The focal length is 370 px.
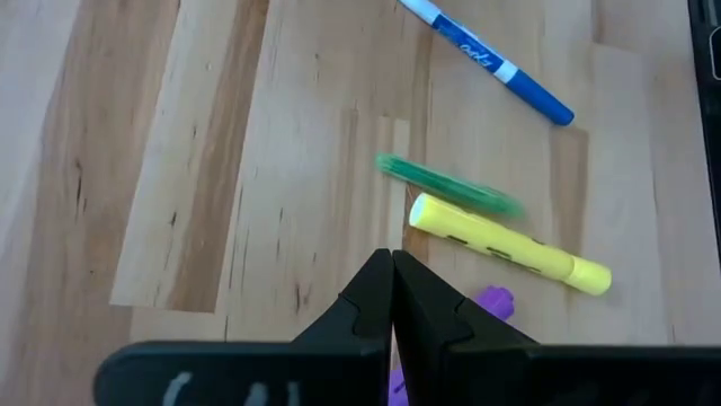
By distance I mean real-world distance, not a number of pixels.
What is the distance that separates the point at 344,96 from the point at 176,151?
0.09 m

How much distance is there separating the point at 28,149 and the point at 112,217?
0.05 meters

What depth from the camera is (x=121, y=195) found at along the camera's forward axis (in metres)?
0.17

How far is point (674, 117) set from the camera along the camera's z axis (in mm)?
259

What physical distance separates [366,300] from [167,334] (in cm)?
13.0

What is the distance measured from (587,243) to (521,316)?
0.07 m

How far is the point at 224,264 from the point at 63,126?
0.320 feet

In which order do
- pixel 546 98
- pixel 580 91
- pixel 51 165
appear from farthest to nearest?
1. pixel 580 91
2. pixel 546 98
3. pixel 51 165

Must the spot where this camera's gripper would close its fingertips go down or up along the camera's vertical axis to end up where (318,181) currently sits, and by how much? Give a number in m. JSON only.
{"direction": "up", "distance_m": 0.033}

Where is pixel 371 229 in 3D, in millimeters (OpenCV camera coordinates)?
(4, 12, 191)

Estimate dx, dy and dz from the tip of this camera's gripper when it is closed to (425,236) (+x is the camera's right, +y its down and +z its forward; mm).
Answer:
(23, -3, 88)

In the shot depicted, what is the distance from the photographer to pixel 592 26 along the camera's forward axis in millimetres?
258

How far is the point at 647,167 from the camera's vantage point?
0.24 metres

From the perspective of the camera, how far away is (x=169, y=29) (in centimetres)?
18.8

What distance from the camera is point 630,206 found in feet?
0.77

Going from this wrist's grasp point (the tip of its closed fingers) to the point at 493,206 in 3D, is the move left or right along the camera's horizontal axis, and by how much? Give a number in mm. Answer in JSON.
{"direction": "right", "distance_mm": 65}

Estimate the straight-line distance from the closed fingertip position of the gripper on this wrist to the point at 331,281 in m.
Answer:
0.08

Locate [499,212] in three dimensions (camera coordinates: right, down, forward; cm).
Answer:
(7.9, 0.3, 21.1)

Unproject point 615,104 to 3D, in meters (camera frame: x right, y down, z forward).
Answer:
(0.174, -0.071, 0.248)

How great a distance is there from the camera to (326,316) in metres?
0.07

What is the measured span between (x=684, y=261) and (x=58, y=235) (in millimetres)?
352

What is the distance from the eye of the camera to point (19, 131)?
163mm

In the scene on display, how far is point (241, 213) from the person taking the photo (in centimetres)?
17.8

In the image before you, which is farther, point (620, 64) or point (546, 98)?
point (620, 64)

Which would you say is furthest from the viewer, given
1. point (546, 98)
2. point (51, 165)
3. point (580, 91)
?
point (580, 91)

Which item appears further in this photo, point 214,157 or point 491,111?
point 491,111
